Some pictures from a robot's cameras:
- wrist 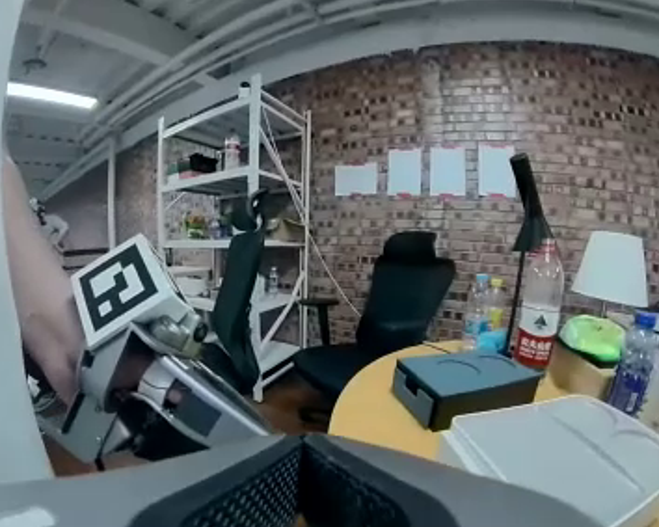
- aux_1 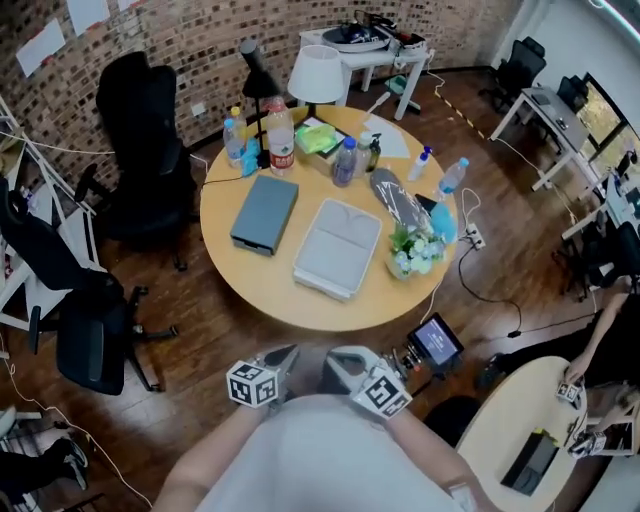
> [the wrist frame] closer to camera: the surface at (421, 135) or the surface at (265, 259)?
the surface at (421, 135)
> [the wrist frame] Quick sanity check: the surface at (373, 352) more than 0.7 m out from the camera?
yes
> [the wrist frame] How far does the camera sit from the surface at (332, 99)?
1.83 m
